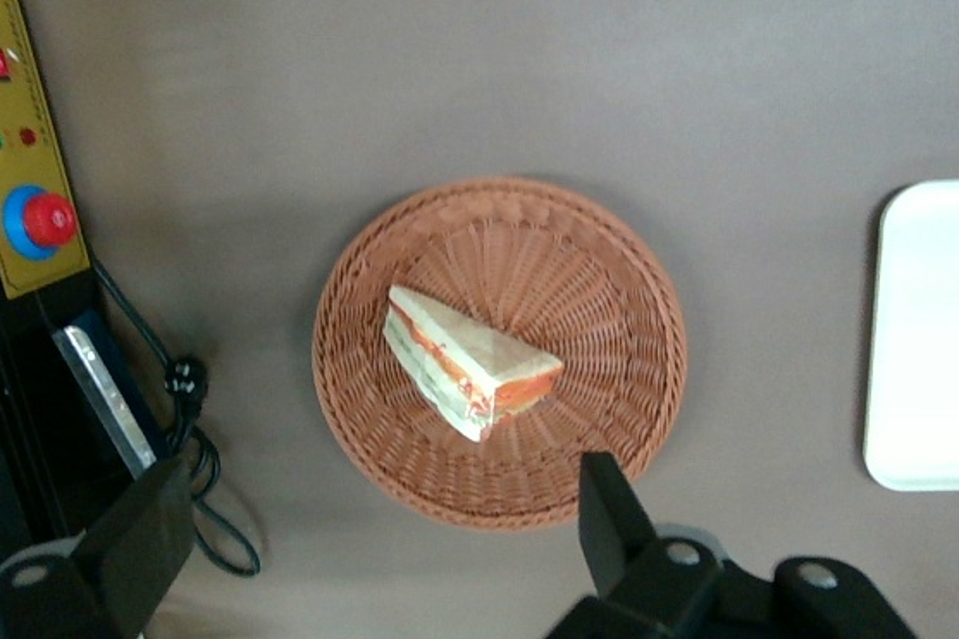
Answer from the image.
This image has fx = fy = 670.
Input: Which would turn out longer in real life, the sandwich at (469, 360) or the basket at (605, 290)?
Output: The basket.
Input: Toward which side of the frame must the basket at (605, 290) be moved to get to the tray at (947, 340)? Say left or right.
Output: Right.
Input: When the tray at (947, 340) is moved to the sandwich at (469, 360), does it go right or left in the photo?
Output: Left.
